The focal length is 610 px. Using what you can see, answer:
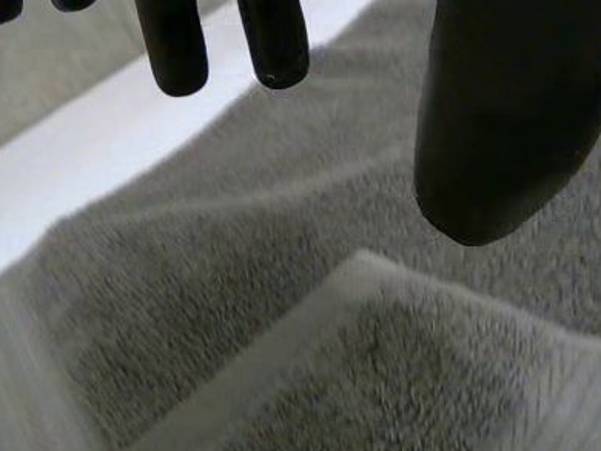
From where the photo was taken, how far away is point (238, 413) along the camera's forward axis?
6.70 inches

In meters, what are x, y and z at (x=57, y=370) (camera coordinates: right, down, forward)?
(-0.088, 0.053, 0.218)

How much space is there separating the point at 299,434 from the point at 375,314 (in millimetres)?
41

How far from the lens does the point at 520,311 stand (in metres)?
0.163

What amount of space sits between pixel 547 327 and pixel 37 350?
0.593 feet

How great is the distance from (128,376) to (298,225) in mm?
80

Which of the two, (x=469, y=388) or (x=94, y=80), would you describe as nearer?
(x=469, y=388)

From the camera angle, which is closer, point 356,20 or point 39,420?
point 39,420

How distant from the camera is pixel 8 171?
1.524 feet

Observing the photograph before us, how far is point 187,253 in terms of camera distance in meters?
0.242

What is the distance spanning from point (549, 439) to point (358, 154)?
141 millimetres

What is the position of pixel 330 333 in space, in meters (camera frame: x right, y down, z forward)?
(0.008, 0.031, 0.180)

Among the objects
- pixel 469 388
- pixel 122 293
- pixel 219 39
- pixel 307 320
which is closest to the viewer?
pixel 469 388

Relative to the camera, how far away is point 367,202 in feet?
0.731

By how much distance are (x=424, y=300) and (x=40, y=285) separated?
7.04 inches

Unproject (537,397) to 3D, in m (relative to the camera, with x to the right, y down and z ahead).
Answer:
(0.053, 0.038, 0.143)

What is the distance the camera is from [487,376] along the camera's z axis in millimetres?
152

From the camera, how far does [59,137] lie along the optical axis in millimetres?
480

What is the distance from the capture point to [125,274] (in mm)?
248

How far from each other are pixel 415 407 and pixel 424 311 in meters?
0.030

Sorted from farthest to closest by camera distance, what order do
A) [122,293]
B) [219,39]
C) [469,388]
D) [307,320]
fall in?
[219,39], [122,293], [307,320], [469,388]

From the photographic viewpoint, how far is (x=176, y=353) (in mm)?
199

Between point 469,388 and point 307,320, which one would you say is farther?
point 307,320
